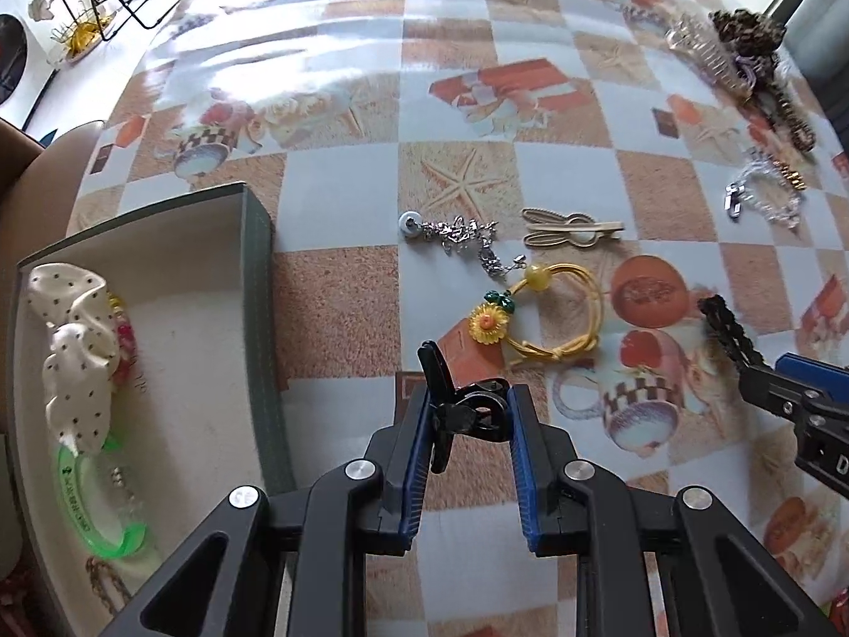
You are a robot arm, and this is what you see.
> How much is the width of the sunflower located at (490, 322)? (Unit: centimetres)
1.8 cm
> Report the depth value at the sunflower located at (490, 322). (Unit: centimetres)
17.6 cm
